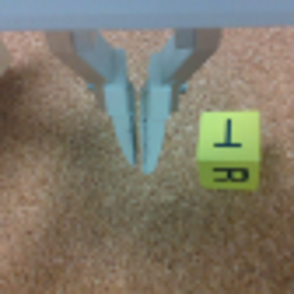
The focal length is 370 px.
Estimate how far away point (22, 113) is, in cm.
29.6
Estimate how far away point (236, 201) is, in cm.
22.3
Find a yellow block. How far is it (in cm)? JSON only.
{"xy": [229, 152], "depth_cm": 20.2}
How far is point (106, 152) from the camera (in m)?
0.26
